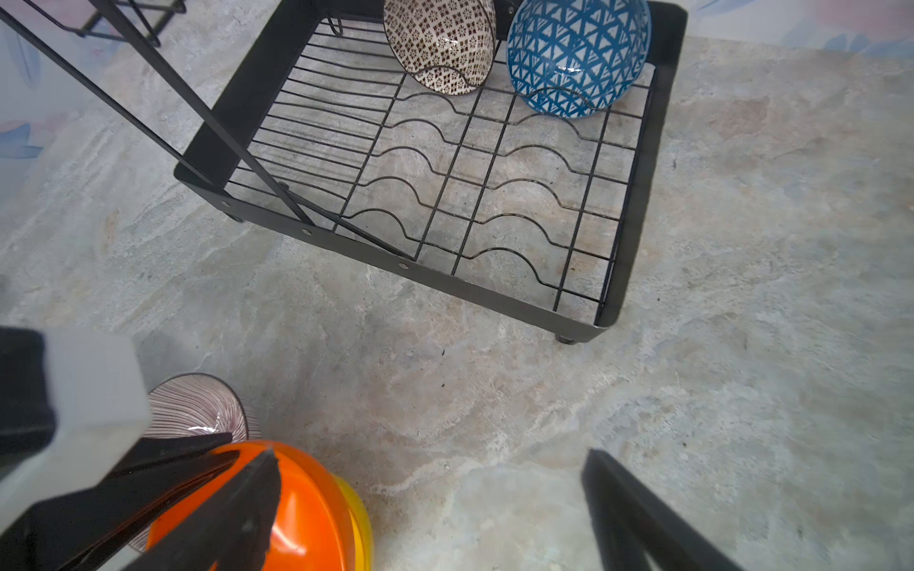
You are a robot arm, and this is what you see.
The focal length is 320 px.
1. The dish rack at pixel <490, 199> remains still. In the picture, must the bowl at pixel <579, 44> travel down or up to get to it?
Down.
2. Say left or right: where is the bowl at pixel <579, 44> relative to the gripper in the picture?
Right.
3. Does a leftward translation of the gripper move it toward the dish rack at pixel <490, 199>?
No.
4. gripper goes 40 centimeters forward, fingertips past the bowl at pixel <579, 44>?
Yes.
